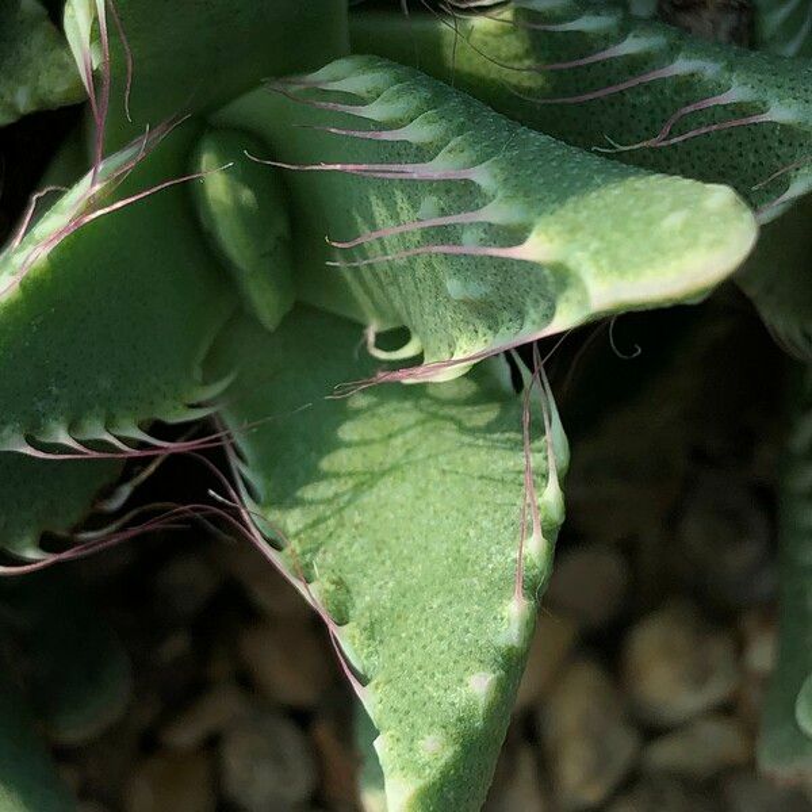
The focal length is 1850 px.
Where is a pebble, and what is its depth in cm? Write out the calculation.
Pixel: (586, 736)
Edge pixels: (583, 661), (590, 808)
Size in pixels = √((590 - 583)² + (808 - 661)²) = 147 px
Physical size ≈ 1.4 cm
Depth = focal length · physical size / size in pixels = 1850 · 1.4 / 147 = 17.6 cm
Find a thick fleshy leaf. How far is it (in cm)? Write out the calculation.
Pixel: (474, 215)
Edge pixels: (214, 118), (730, 272)
Size in pixels = √((730 - 214)² + (272 - 118)²) = 538 px
Physical size ≈ 3.5 cm
Depth = focal length · physical size / size in pixels = 1850 · 3.5 / 538 = 12.0 cm
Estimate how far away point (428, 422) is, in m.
0.139
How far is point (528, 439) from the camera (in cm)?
13.4
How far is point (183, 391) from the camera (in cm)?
13.9
